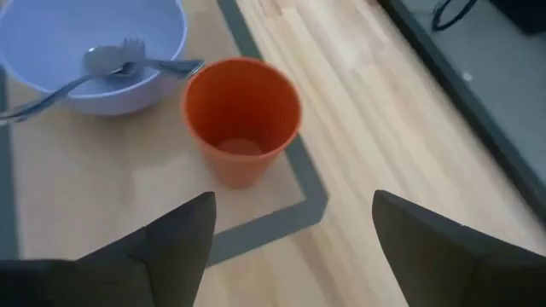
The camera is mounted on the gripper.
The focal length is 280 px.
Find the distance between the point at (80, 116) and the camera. 28.0 cm
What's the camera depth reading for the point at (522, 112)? 151.3 cm
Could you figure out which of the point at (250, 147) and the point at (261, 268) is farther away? the point at (250, 147)
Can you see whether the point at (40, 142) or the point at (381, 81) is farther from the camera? the point at (381, 81)
